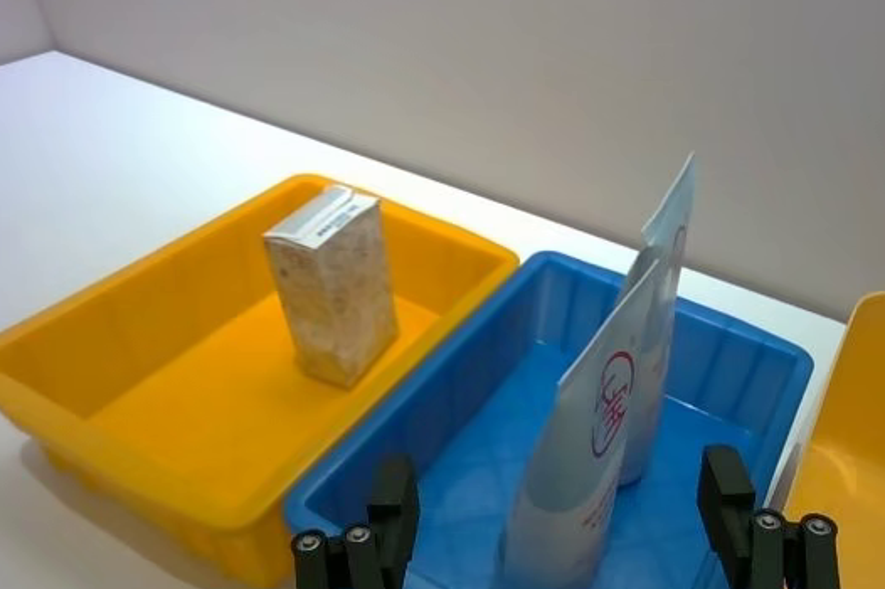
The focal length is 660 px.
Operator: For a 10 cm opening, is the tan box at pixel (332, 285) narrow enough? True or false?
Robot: True.
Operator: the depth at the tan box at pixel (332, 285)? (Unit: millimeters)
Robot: 351 mm.
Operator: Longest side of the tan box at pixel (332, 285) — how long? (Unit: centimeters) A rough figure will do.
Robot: 11 cm.
